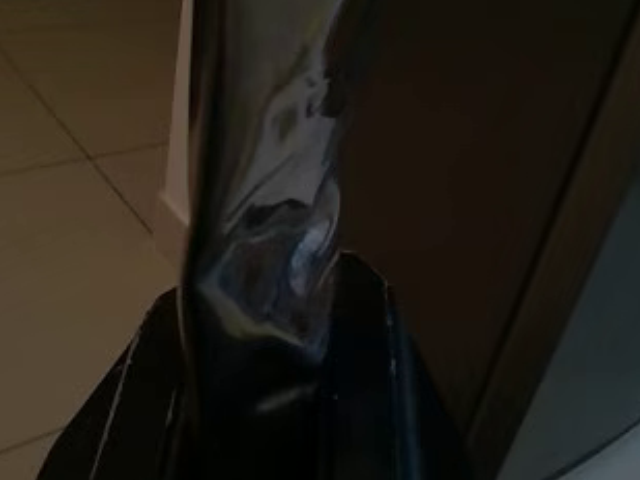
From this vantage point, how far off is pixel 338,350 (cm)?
Approximately 7.5 cm.
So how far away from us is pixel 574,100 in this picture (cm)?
Approximately 67.3 cm.
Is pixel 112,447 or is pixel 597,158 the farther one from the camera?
Pixel 597,158.
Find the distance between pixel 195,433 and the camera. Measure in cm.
Approximately 7.2 cm.
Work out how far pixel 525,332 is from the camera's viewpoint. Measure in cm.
Approximately 77.5 cm.
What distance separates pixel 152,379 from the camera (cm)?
Approximately 7.6 cm.
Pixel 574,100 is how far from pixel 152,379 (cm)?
Approximately 65.2 cm.
